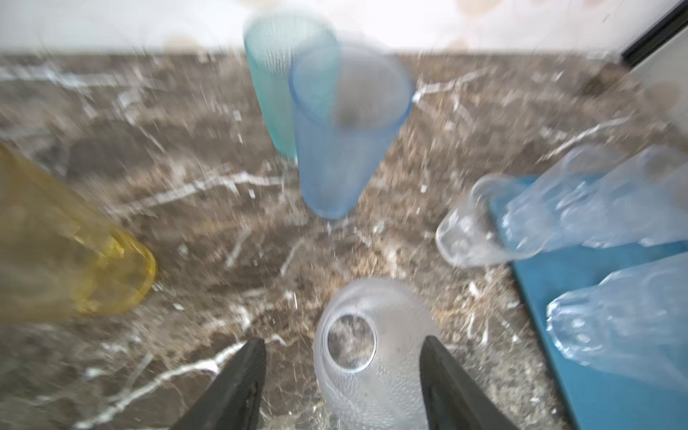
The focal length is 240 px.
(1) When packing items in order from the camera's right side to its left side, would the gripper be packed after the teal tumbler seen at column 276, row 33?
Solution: no
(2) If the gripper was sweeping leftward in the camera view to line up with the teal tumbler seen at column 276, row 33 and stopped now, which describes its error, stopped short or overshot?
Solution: stopped short
